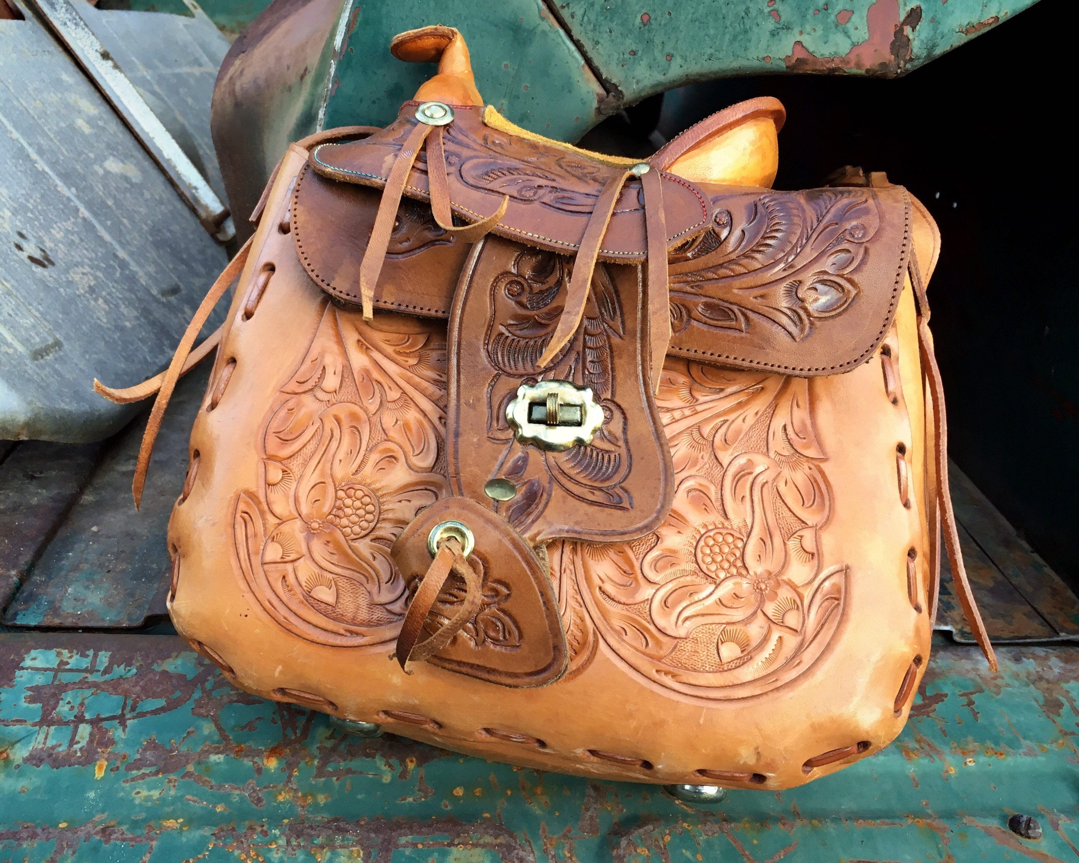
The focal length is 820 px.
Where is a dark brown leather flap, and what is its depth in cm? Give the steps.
Pixel: (715, 268)
Endpoints: (297, 194), (901, 285)
Size in the image = sqrt((901 - 297)^2 + (285 - 194)^2) = 611 px
Actual size: about 22.9 cm
Depth = focal length * actual size / size in the image = 820 * 22.9 / 611 = 30.7 cm
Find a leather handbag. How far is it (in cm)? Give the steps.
Pixel: (574, 448)
Endpoints: (95, 383), (950, 525)
Size in the image = sqrt((950 - 95)^2 + (525 - 383)^2) = 867 px
Actual size: about 32.0 cm
Depth = focal length * actual size / size in the image = 820 * 32.0 / 867 = 30.3 cm
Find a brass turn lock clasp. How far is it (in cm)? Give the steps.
Pixel: (555, 414)
Endpoints: (506, 411), (602, 418)
Size in the image = sqrt((602 - 506)^2 + (418 - 411)^2) = 96 px
Actual size: about 3.5 cm
Depth = focal length * actual size / size in the image = 820 * 3.5 / 96 = 29.9 cm
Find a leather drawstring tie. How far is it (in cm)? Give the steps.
Pixel: (943, 473)
Endpoints: (911, 249), (992, 670)
Size in the image = sqrt((992 - 911)^2 + (670 - 249)^2) = 429 px
Actual size: about 17.6 cm
Depth = focal length * actual size / size in the image = 820 * 17.6 / 429 = 33.6 cm
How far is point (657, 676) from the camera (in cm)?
28.8
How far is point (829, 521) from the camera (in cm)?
30.4
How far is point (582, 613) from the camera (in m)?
0.291
